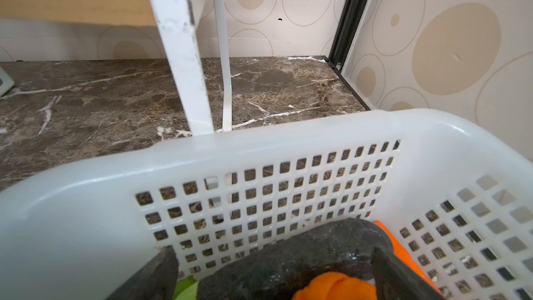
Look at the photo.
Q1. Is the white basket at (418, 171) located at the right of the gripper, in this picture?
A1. yes

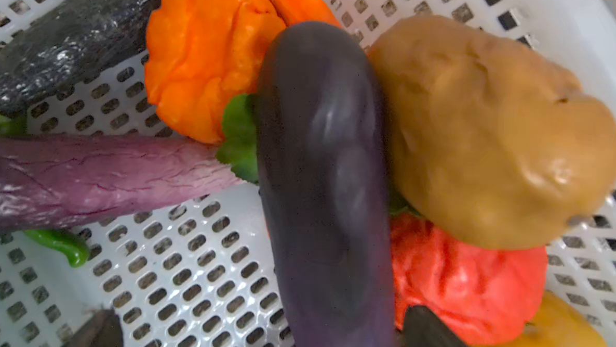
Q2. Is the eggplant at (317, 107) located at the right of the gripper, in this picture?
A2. yes

